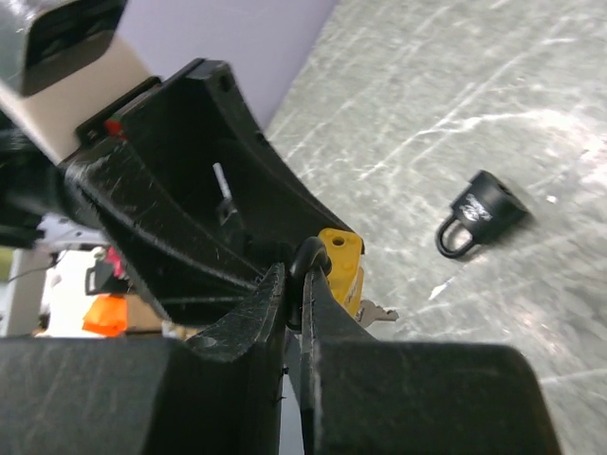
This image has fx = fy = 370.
more remote of pixel (119, 165) and pixel (529, 322) = Pixel (529, 322).
distance camera to pixel (248, 433) = 6.3cm.
pixel (193, 354) compared to pixel (127, 126), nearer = Pixel (193, 354).
distance from camera to pixel (343, 368) = 3.2cm.
sensor-to-pixel (591, 33) distance = 32.2cm.
